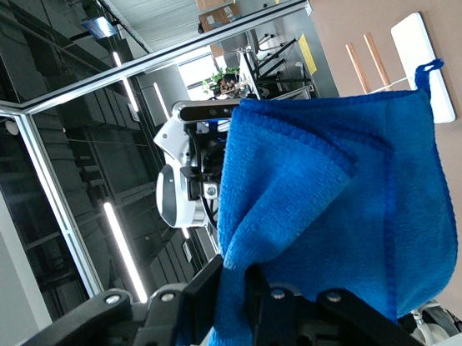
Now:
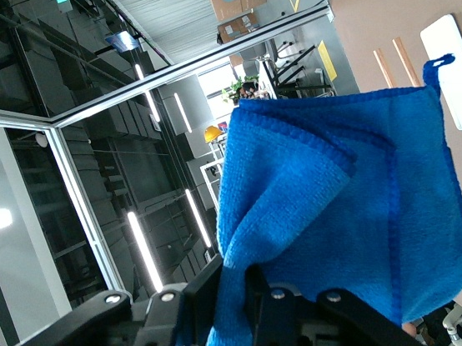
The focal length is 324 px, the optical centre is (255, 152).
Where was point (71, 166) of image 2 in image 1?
[43, 155]
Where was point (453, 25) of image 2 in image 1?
[420, 23]
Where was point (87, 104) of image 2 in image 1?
[61, 90]
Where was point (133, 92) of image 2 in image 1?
[109, 79]
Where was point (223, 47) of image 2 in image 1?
[203, 36]
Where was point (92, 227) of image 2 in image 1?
[65, 218]
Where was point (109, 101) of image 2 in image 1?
[84, 87]
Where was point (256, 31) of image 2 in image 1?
[237, 21]
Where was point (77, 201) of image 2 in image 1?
[49, 191]
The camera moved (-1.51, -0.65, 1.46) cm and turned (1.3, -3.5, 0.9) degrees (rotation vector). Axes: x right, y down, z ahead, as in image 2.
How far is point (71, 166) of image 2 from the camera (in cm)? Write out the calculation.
In image 1: (43, 155)
Lens distortion: small
Corrected for the turn = (43, 155) rotated by (-1.3, 3.5, -0.9) degrees = (70, 165)
Disparity in x = 70 − 71 = -1 px, too small to triangulate
Depth by eye ≈ 121.4 cm
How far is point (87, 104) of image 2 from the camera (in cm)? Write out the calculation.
In image 1: (61, 90)
Lens distortion: small
Corrected for the turn = (61, 90) rotated by (-1.3, 3.5, -0.9) degrees = (87, 102)
Disparity in y = 102 − 104 = -2 px, too small to triangulate
Depth by eye ≈ 120.1 cm
